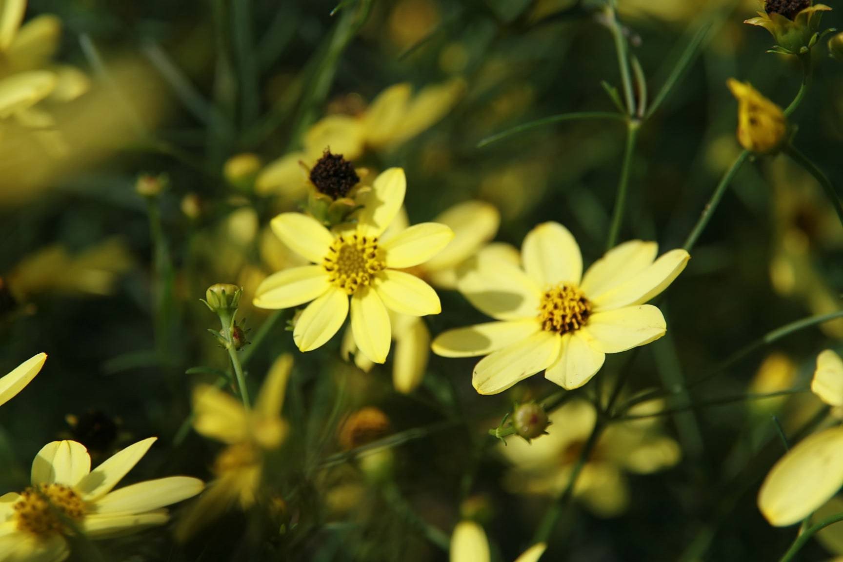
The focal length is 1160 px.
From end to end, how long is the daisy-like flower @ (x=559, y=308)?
Maybe 4.5 centimetres.
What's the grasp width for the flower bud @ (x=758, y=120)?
I'd estimate 0.8 centimetres.
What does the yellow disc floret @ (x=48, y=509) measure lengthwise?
Around 1.1 centimetres long.
